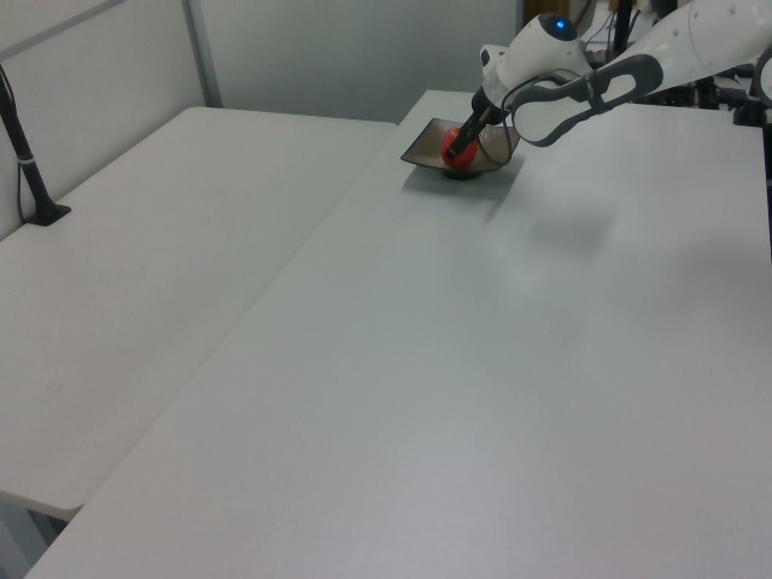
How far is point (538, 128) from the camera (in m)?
1.201
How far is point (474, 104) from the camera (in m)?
1.384
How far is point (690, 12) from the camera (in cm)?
104.3
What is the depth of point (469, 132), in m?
1.391
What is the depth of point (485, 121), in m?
1.388
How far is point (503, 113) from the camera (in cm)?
136.9
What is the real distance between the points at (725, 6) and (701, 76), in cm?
10.7
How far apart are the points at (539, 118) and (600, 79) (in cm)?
11.6
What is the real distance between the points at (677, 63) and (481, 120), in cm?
40.5
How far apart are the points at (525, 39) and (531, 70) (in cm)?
5.3
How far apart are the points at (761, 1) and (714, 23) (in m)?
0.061
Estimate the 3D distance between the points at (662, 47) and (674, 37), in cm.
2.0
